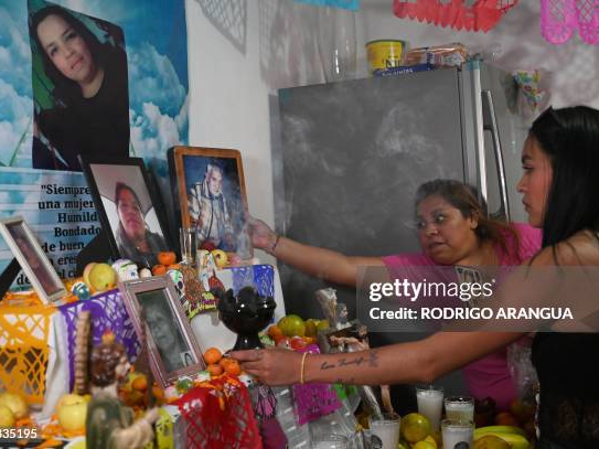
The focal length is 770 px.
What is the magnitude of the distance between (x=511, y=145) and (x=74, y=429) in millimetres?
2058

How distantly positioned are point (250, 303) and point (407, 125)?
1234 millimetres

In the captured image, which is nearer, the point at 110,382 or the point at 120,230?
the point at 110,382

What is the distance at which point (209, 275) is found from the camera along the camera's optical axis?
1.93m

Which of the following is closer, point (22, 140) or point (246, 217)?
point (22, 140)

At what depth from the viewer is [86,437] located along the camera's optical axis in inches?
41.9

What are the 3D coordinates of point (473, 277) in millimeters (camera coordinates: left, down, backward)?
(-615, 187, -2714)

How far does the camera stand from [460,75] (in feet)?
8.53

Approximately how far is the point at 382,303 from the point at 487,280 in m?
0.38

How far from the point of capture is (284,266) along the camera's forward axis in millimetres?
2822

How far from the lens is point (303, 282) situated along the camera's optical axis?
2818 millimetres

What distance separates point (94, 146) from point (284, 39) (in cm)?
131

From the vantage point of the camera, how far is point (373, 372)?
166 centimetres

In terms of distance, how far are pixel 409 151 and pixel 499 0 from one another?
962 mm

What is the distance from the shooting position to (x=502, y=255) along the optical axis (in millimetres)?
2705

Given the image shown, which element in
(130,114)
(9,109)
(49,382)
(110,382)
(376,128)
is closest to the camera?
(110,382)

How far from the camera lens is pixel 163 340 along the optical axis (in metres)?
1.61

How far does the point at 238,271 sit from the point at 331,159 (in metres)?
0.85

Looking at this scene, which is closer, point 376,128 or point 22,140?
point 22,140

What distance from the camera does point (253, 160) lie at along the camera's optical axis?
8.91ft

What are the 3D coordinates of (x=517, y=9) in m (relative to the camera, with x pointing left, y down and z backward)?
(-1.01, -0.99, -3.54)

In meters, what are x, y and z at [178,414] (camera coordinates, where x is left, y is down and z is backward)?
(0.22, 0.35, -1.41)

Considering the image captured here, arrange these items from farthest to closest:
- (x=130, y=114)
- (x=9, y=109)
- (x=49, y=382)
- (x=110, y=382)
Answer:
(x=130, y=114), (x=9, y=109), (x=49, y=382), (x=110, y=382)
